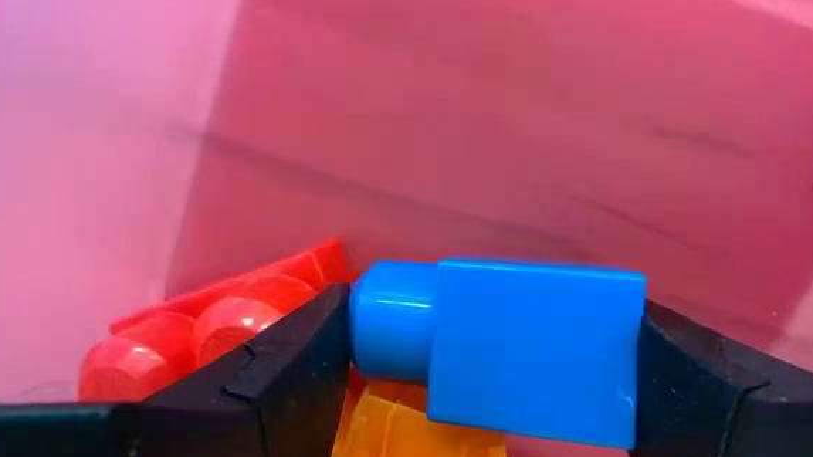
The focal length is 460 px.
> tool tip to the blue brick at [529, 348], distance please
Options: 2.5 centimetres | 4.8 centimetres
2.5 centimetres
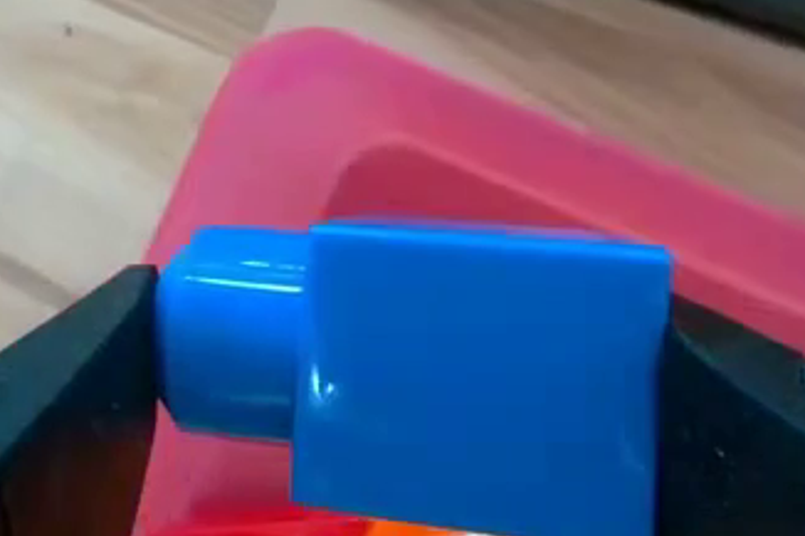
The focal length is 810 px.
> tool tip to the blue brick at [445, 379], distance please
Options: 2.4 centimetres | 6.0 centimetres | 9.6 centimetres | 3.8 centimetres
2.4 centimetres
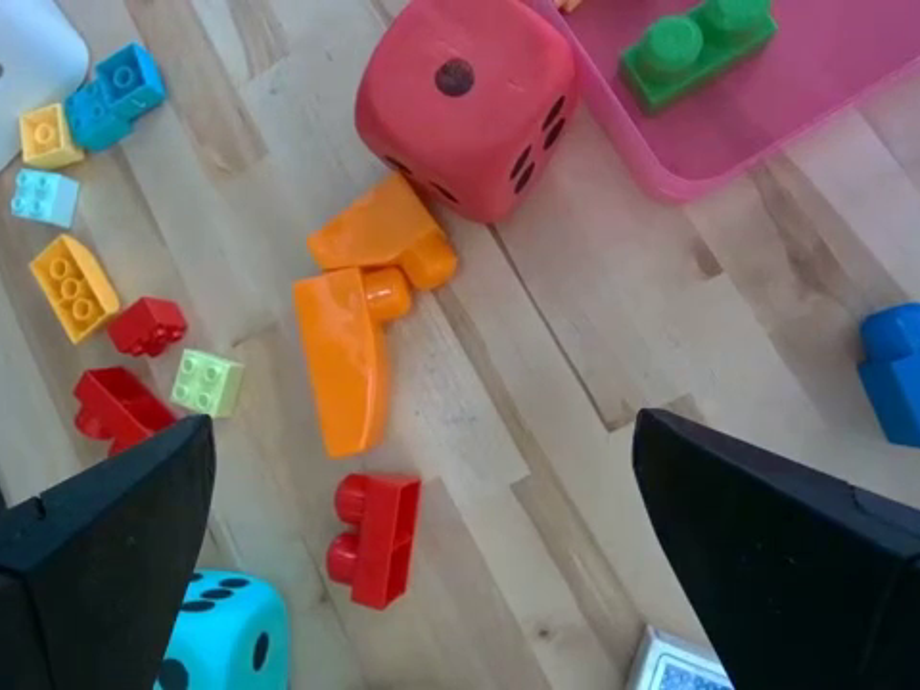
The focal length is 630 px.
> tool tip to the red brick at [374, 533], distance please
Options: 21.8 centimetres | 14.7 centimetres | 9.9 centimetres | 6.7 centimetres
21.8 centimetres
